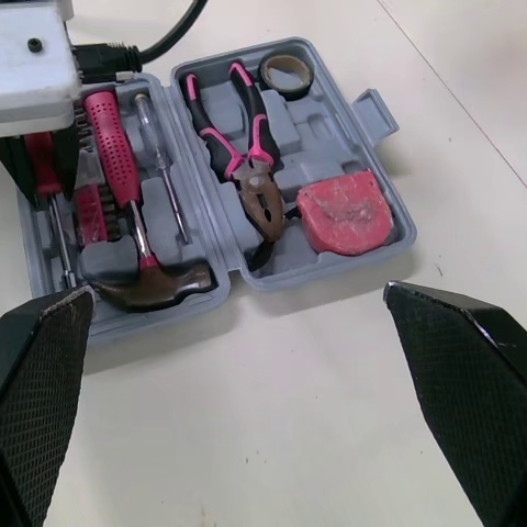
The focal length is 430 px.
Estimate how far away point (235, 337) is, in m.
0.270
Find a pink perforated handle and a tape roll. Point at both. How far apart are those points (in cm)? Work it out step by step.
Pink perforated handle: pixel (99, 104), depth: about 33.0 cm
Tape roll: pixel (284, 74), depth: about 34.7 cm
Offset across the image: about 14.9 cm
Depth offset = 34.7 - 33.0 = 1.7 cm
Distance = sqrt(offset across the image^2 + depth offset^2) = sqrt(14.9^2 + 1.7^2) = 15.0 cm
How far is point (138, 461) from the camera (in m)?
0.245
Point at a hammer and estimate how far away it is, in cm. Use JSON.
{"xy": [158, 290], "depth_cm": 26.9}
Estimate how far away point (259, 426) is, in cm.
25.2
